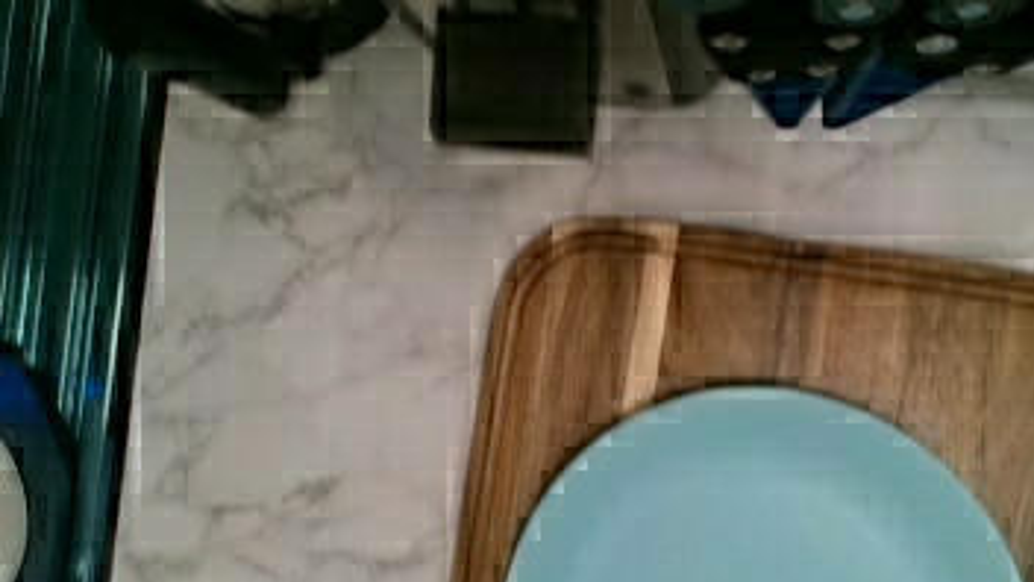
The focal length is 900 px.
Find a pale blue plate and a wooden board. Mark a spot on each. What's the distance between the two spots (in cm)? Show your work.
Pale blue plate: pixel (762, 565), depth: about 44.4 cm
Wooden board: pixel (650, 313), depth: about 45.8 cm
Gap in the image plane: about 13.6 cm
Depth gap = 45.8 - 44.4 = 1.4 cm
Distance = sqrt(gap in the image plane^2 + depth gap^2) = sqrt(13.6^2 + 1.4^2) = 13.7 cm
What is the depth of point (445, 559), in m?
0.486
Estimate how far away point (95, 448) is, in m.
0.517
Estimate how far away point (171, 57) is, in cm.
34.8
